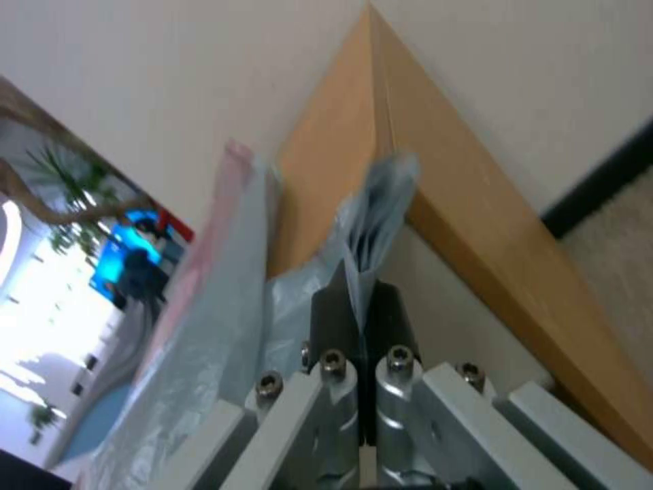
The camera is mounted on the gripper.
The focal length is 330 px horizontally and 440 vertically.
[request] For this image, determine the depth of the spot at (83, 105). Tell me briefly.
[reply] The spot at (83, 105) sits 20.6 in from the camera.
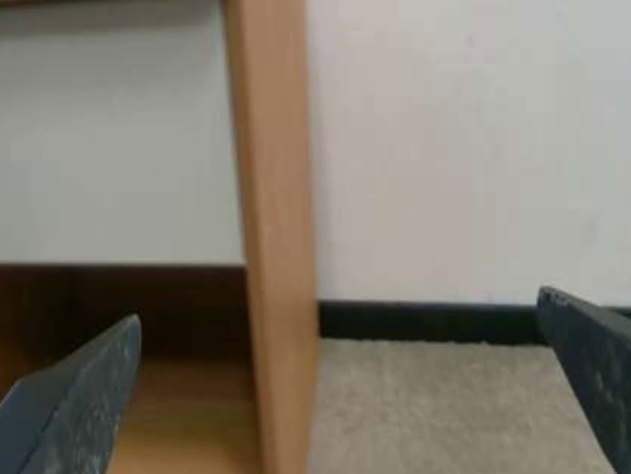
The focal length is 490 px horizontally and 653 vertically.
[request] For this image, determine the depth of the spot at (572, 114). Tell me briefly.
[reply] The spot at (572, 114) sits 26.5 in from the camera.
